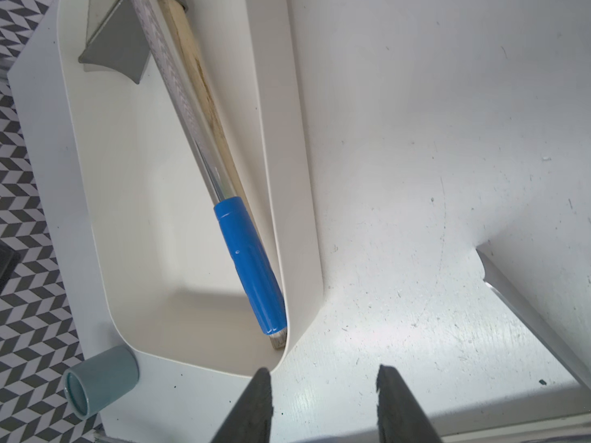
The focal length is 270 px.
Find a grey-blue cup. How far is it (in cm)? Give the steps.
Pixel: (103, 378)
Edges: (89, 358), (113, 401)
Size in pixels = sqrt((113 - 89)^2 + (401 - 358)^2) = 49 px
True size: about 7.1 cm
Distance = focal length * true size / size in pixels = 270 * 7.1 / 49 = 39.1 cm
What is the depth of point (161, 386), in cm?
41.3
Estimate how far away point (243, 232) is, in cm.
21.9
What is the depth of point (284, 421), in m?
0.305
